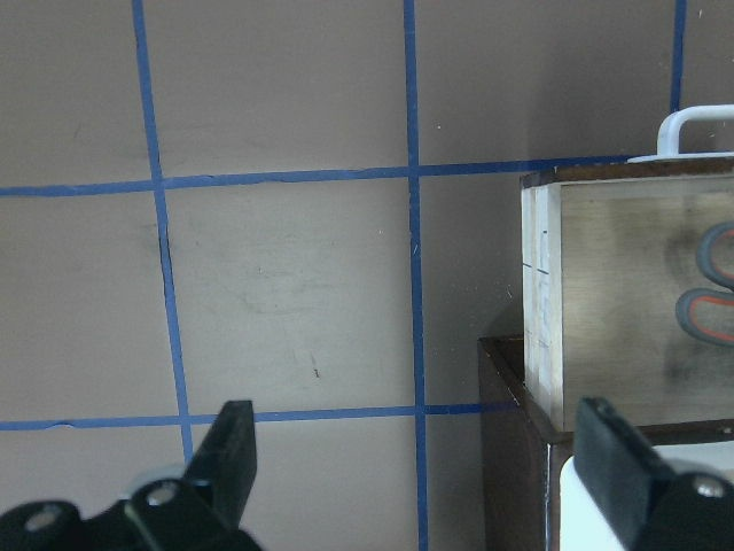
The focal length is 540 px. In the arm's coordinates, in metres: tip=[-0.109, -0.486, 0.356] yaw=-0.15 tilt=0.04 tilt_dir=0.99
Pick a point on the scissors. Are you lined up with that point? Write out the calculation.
Scissors: pixel (692, 299)
Going straight down, the gripper lands at: (391, 250)
Gap right in the image ≈ 0.215 m
Gap up in the image ≈ -0.022 m
Image right, in the arm's axes = (cos(yaw), sin(yaw)) = (cos(-0.15), sin(-0.15)) = (0.989, -0.149)
Image up, in the arm's axes = (-sin(yaw), cos(yaw)) = (0.149, 0.989)
Move = gap right * image right + gap up * image up = 0.215 * (0.989, -0.149) + (-0.022) * (0.149, 0.989) = (0.209, -0.054) m
Goal = tip + move = (-0.109, -0.486) + (0.209, -0.054) = (0.100, -0.540) m
Distance to move = sqrt(0.209^2 + (-0.054)^2) = 0.216 m
Lined up (within 0.02 m)? 0.216 >= 0.02, so no
